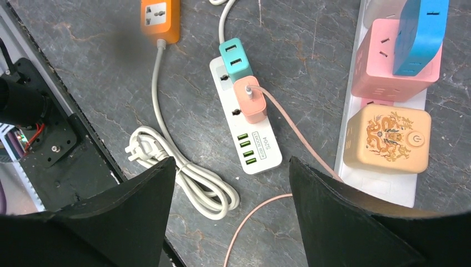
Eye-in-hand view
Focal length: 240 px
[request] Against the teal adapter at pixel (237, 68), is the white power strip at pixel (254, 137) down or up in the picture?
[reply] down
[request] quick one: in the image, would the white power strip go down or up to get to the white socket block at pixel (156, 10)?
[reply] up
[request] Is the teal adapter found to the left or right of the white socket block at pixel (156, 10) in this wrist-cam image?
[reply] right
